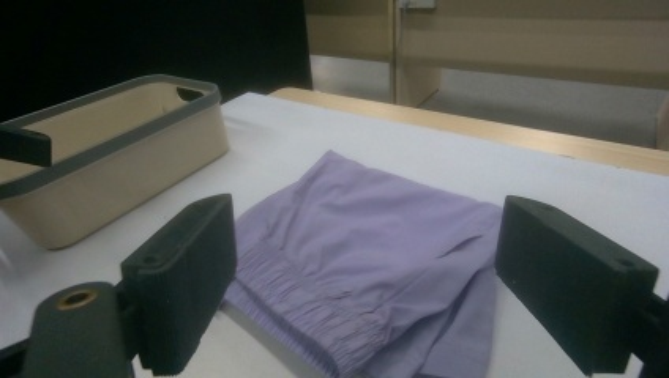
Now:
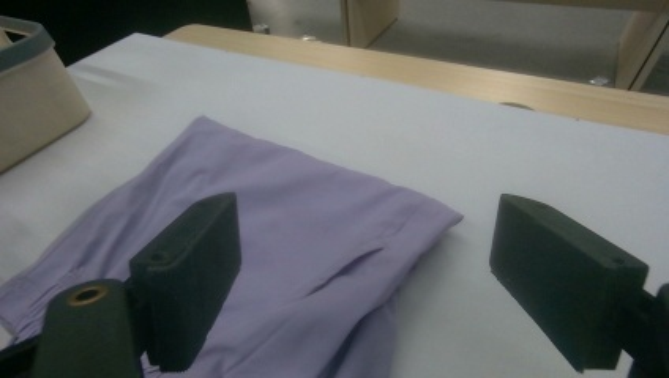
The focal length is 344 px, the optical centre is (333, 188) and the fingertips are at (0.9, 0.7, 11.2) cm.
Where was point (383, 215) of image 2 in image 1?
[477, 218]
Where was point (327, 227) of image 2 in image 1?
[434, 226]
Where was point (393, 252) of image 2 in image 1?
[490, 239]
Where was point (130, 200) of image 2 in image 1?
[293, 200]
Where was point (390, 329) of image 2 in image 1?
[492, 284]
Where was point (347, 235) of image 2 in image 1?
[451, 231]
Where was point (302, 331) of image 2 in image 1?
[438, 276]
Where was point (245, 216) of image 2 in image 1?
[375, 214]
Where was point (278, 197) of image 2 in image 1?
[395, 205]
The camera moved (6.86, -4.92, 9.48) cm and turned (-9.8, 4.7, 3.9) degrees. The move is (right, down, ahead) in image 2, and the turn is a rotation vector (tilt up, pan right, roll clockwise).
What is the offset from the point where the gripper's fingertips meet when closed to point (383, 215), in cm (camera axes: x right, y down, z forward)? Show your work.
In image 1: (477, 218)
Lens distortion: small
Corrected for the turn = (477, 218) rotated by (9.8, -4.7, -3.9) degrees = (445, 150)
Shift in y = 150 - 215 = -65 px
Pixels from centre = 150 - 188 = -38 px
Depth = (focal length × move down - pixels from centre × move ahead) / shift = (344 × (-4.92) - (-38) × 9.48) / (-65) = (-1692.48 - (-360.24)) / (-65) = -1332.24 / (-65) = 20.5 cm
Right of the camera = (x - centre x) × depth / focal length = (383 - 333) × 20.5 / 344 = 3.0 cm
Down from the camera = (y - centre y) × depth / focal length = (215 - 188) × 20.5 / 344 = 1.6 cm
Offset = (right, down, depth) - fingertips = (3.0, 1.6, 20.5) - (0.9, 0.7, 11.2) = (2.1, 0.9, 9.3) cm
Is that point where the fingertips would close? no
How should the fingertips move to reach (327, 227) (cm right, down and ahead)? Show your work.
In image 1: (434, 226)
Lens distortion: small
Corrected for the turn = (434, 226) rotated by (9.8, -4.7, -3.9) degrees = (404, 161)
Shift in x = 404 - 327 = 77 px
Pixels from centre = 404 - 333 = 71 px
Depth = (focal length × move right - pixels from centre × move ahead) / shift = (344 × 6.86 - 71 × 9.48) / 77 = (2359.84 - 673.08) / 77 = 1686.76 / 77 = 21.9 cm
Right of the camera = (x - centre x) × depth / focal length = (327 - 333) × 21.9 / 344 = -0.4 cm
Down from the camera = (y - centre y) × depth / focal length = (227 - 188) × 21.9 / 344 = 2.5 cm
Offset = (right, down, depth) - fingertips = (-0.4, 2.5, 21.9) - (0.9, 0.7, 11.2) = (-1.3, 1.8, 10.7) cm
Is that point where the fingertips would close? no
